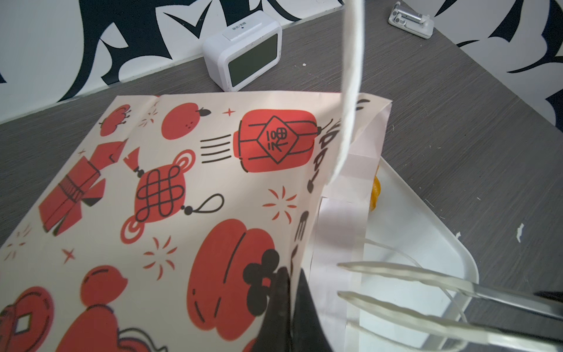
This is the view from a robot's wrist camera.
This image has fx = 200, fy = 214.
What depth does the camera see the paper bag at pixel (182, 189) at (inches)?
5.8
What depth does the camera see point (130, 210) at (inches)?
6.0
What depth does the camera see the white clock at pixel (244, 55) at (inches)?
12.4
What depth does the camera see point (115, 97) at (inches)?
12.7
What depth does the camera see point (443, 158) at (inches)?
14.0
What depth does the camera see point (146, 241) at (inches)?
5.4
